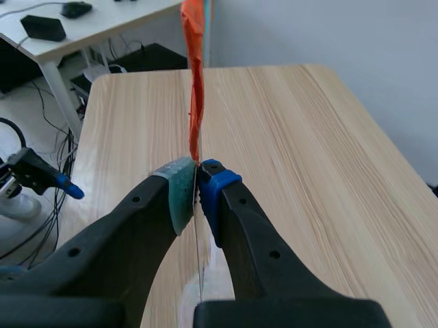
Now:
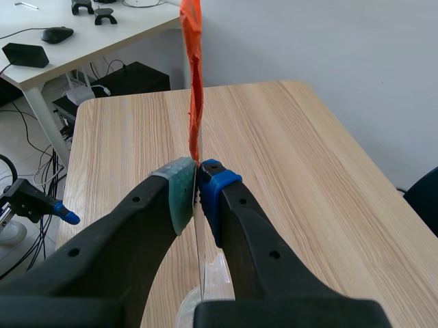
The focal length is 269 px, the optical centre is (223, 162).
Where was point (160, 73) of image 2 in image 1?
[178, 55]
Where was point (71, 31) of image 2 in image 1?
[89, 6]
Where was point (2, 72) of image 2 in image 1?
[20, 45]
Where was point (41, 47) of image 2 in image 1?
[58, 20]
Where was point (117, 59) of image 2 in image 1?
[135, 39]
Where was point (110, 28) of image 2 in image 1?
[129, 5]
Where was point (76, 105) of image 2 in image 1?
[92, 82]
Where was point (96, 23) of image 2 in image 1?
[115, 0]
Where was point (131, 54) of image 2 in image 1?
[148, 33]
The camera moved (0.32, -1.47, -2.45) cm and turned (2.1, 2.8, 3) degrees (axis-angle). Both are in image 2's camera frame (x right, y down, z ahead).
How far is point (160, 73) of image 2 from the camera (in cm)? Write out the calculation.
In image 1: (178, 55)
Lens distortion: small
Without the rotation = (178, 55) rotated by (-2.1, -2.8, -3) degrees = (160, 68)
Shift in y = 68 − 73 = -5 px, too small to triangulate
Estimated depth ≈ 123.2 cm
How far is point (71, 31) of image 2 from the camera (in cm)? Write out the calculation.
In image 1: (89, 6)
Lens distortion: small
Without the rotation = (89, 6) rotated by (-2.1, -2.8, -3) degrees = (67, 23)
Shift in y = 23 − 31 = -8 px, too small to triangulate
Estimated depth ≈ 86.4 cm
